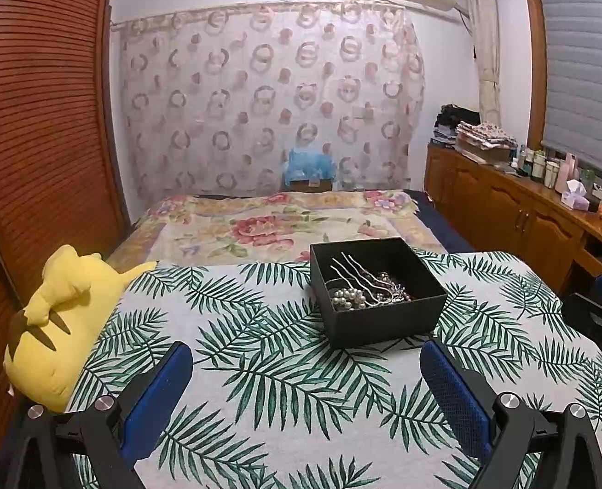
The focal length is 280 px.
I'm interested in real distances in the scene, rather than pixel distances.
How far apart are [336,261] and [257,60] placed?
194.9cm

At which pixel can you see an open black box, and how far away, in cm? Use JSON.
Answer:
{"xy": [381, 318], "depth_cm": 26.6}

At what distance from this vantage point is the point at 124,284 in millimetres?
601

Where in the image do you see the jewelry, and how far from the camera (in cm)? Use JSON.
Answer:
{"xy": [365, 293], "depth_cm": 32.6}

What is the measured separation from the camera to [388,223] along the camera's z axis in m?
1.231

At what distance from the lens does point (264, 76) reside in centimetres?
177.6

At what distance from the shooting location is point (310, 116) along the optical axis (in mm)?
1964

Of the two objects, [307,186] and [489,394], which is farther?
[307,186]

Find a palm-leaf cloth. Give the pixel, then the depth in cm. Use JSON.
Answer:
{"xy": [262, 392], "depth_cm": 23.9}

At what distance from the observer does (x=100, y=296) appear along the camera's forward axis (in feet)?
1.707

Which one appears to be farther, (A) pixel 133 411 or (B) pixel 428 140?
(B) pixel 428 140

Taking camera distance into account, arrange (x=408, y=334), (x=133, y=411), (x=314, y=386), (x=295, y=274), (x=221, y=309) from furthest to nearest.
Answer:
1. (x=295, y=274)
2. (x=221, y=309)
3. (x=408, y=334)
4. (x=314, y=386)
5. (x=133, y=411)

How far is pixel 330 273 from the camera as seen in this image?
376mm

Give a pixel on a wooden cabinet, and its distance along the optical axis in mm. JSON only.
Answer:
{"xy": [515, 221], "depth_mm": 1224}

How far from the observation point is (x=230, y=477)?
0.162m

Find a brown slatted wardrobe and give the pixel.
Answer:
[36,134]

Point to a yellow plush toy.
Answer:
(59, 318)

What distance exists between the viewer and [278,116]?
76.19 inches

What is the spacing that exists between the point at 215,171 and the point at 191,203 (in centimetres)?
76.4

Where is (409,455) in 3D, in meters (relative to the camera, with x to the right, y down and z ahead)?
(0.090, 0.174, 0.174)

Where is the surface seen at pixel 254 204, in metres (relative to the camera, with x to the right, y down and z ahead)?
(-0.234, -0.202, 1.417)

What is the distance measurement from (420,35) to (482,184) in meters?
1.305

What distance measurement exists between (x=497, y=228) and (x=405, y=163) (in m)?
0.982
